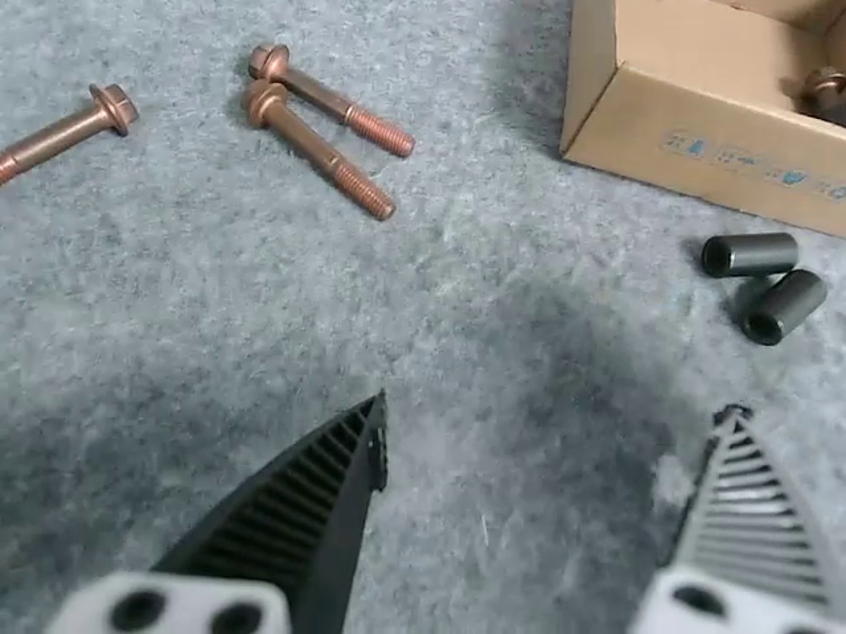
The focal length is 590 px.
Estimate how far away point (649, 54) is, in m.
0.307
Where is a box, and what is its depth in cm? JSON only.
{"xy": [685, 86], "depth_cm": 22.1}
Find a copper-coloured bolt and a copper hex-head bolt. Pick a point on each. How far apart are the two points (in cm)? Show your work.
Copper-coloured bolt: at (269, 60), depth: about 24.4 cm
Copper hex-head bolt: at (266, 99), depth: about 23.6 cm
Offset in the image plane: about 1.9 cm
Depth offset = 24.4 - 23.6 = 0.8 cm
Straight-line distance = sqrt(offset in the image plane^2 + depth offset^2) = sqrt(1.9^2 + 0.8^2) = 2.1 cm
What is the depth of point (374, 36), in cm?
28.1
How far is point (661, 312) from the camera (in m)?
0.242
